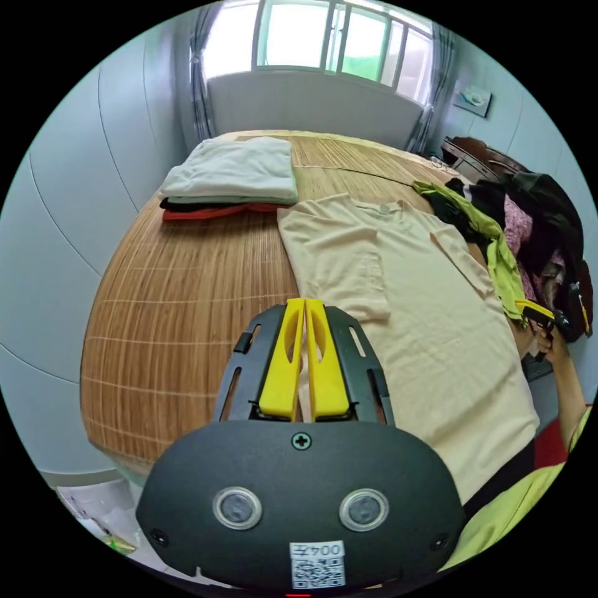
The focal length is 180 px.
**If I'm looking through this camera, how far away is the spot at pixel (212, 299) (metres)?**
~0.287 metres

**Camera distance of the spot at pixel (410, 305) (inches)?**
~12.4 inches

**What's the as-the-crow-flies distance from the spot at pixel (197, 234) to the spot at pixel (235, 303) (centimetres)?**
~21.8 centimetres

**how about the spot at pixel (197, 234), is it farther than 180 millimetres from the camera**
Yes

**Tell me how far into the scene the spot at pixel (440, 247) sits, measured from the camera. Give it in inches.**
~16.4 inches

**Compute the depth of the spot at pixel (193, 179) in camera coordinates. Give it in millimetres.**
~325 millimetres

